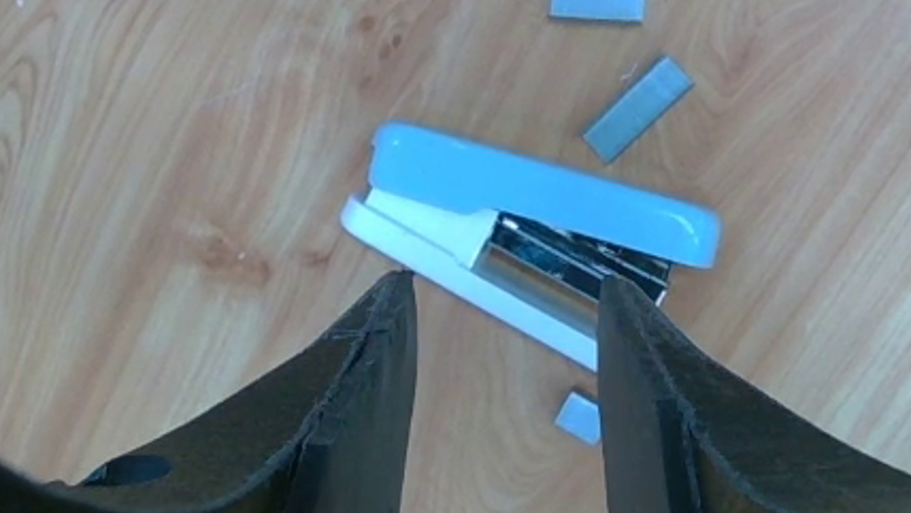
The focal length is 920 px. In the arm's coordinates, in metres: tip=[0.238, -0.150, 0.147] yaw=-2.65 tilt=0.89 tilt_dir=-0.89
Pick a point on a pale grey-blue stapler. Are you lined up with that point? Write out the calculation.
Pale grey-blue stapler: pixel (539, 201)
Spot straight below the gripper: (594, 242)
Error right in the picture ≈ -0.016 m
Error up in the picture ≈ 0.011 m
Picture right, in the arm's axes = (cos(yaw), sin(yaw)) = (cos(-2.65), sin(-2.65)) = (-0.882, -0.472)
Picture up, in the arm's axes = (-sin(yaw), cos(yaw)) = (0.472, -0.882)
Move = error right × picture right + error up × picture up = -0.016 × (-0.882, -0.472) + 0.011 × (0.472, -0.882) = (0.019, -0.002) m
New position = tip + move = (0.238, -0.150) + (0.019, -0.002) = (0.257, -0.152) m
Length of the move = √(0.019² + (-0.002)²) = 0.019 m
Lined up (within 0.02 m)? 0.019 < 0.02, so yes
